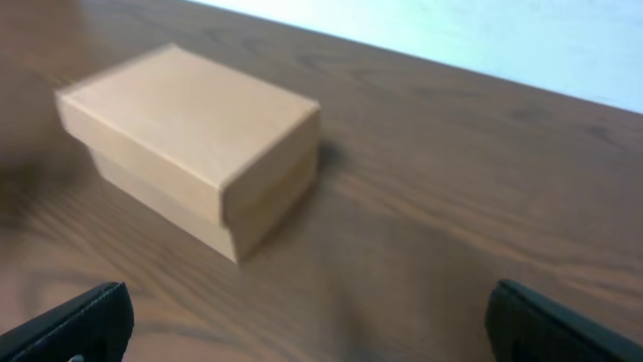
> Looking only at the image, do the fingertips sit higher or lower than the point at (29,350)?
In the image, the fingertips appear higher than the point at (29,350).
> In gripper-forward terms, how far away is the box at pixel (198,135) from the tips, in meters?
Approx. 0.211 meters.
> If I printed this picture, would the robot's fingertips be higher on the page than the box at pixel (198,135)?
No.
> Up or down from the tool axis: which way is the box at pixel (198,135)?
Shift down.
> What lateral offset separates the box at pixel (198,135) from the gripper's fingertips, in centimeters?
That's 8.7 centimeters to the left.
